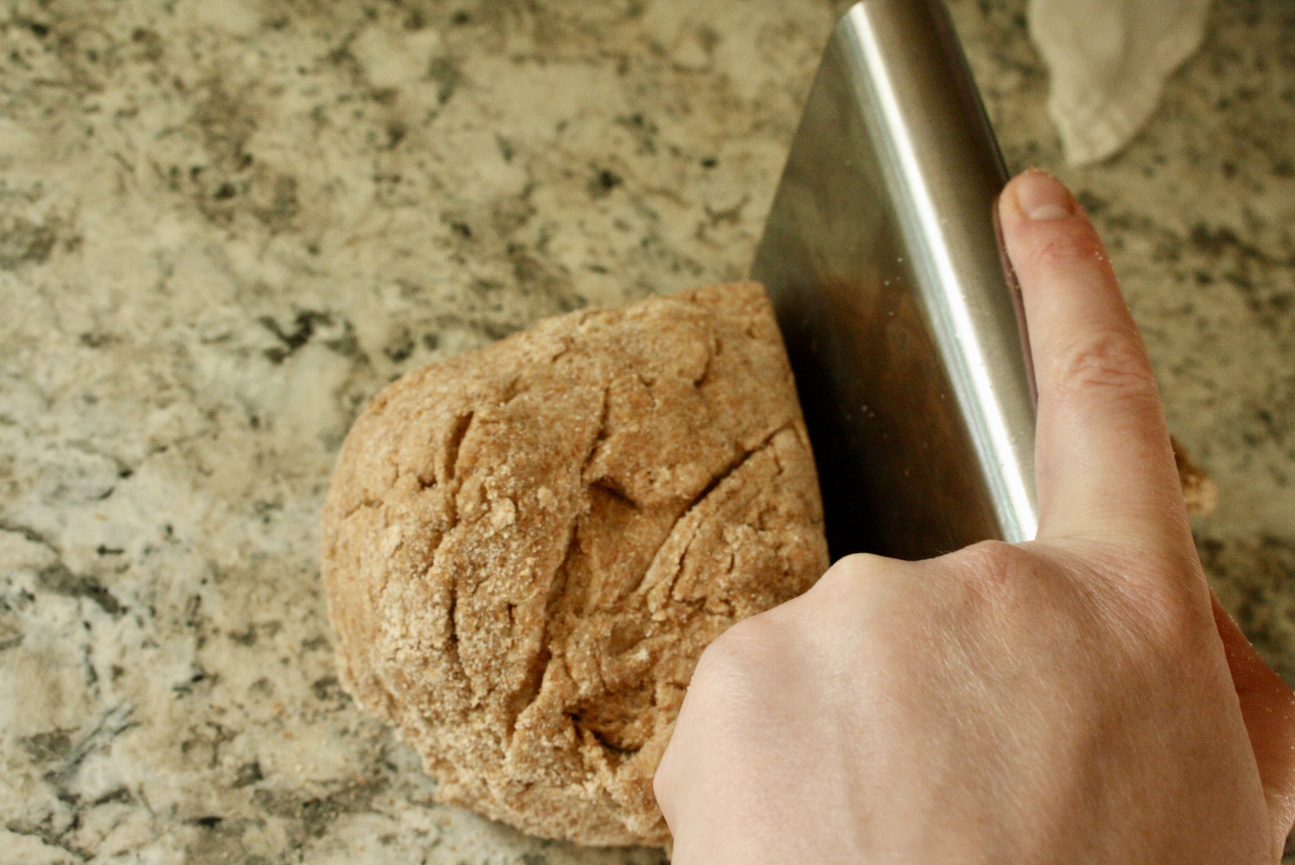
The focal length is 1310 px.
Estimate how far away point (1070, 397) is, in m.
0.270
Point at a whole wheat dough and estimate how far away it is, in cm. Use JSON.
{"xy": [567, 548], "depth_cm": 28.7}
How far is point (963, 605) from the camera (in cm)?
23.6
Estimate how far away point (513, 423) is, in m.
0.294
